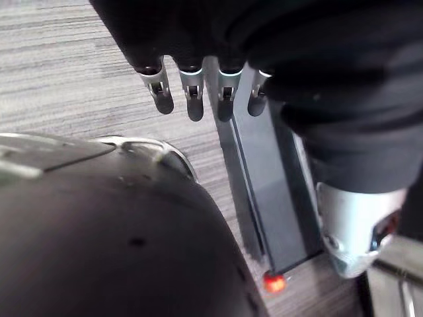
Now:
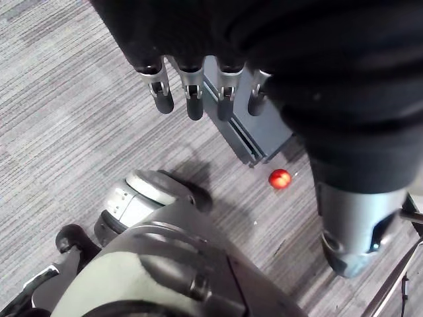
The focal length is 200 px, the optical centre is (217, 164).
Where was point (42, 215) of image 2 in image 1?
hidden
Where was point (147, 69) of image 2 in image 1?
on the gripper
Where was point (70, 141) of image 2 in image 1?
hidden
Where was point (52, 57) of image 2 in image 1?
[127, 102]
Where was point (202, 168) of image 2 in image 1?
hidden
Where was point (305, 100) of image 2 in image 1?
on the gripper
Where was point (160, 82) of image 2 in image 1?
on the gripper
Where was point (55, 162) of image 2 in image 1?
hidden
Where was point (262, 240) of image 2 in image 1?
out of view
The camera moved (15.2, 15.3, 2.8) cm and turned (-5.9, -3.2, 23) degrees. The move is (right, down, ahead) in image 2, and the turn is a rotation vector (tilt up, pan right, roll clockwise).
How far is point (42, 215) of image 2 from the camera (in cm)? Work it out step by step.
Same point in image 1: hidden, so can't triangulate
Estimated depth ≈ 50.3 cm
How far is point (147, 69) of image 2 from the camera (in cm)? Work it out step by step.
Same point in image 1: it moves with the camera, so can't triangulate
Estimated depth ≈ 11.1 cm
